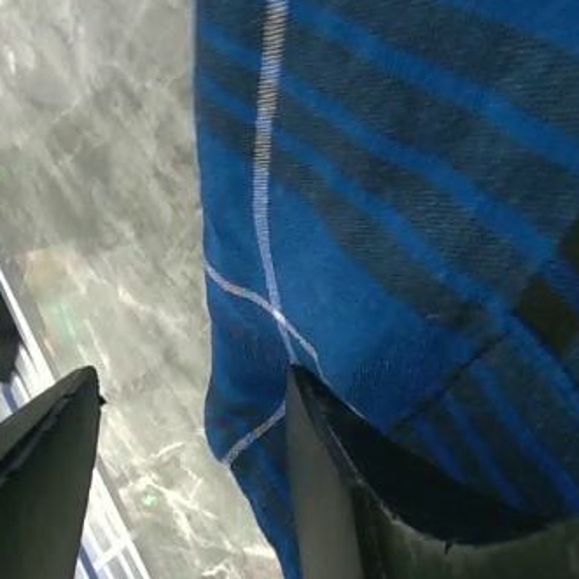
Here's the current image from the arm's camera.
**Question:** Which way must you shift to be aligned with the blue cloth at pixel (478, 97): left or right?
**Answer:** right

